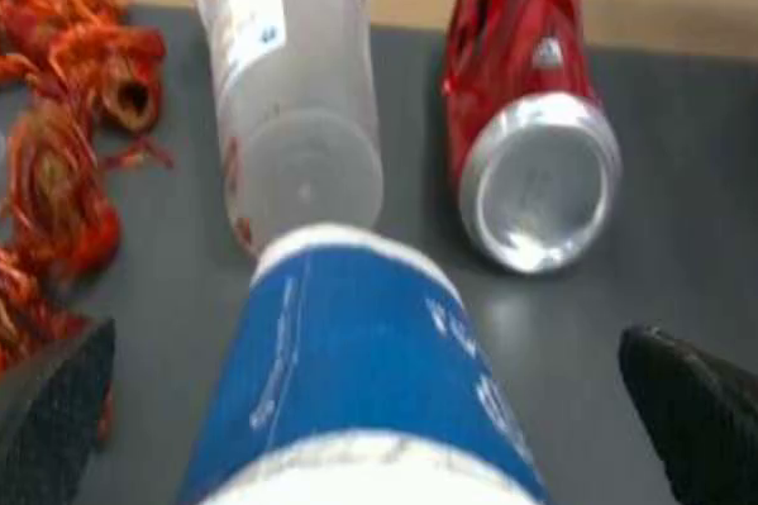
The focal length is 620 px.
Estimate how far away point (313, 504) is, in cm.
8.5
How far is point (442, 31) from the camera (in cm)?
37.6
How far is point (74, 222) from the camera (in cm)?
24.9
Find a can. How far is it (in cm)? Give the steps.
Pixel: (535, 165)
Opposite edges: (447, 123), (592, 88)
Size in pixels = √((592 - 447)² + (123 - 88)²) = 149 px
Actual size ≈ 5.7 cm
Depth = focal length · actual size / size in pixels = 620 · 5.7 / 149 = 23.7 cm
